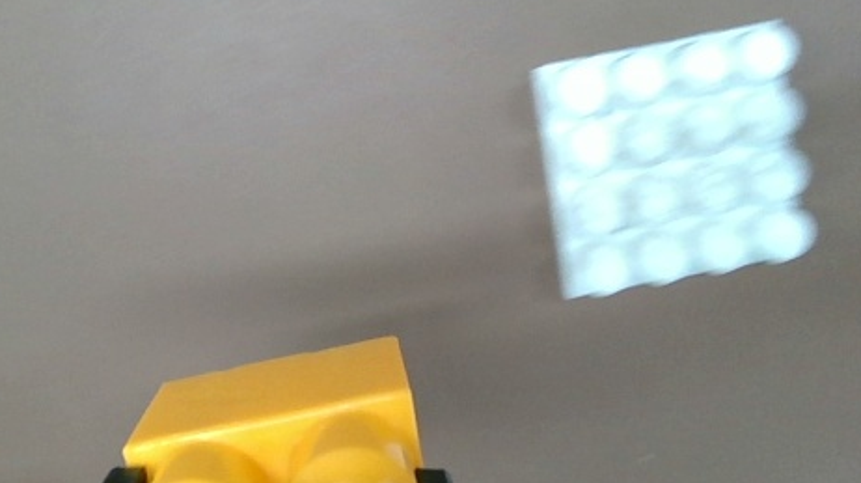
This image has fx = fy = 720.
**Question:** how wide the block seen at 677,170 is (cm)?
**Answer:** Close to 12.8 cm.

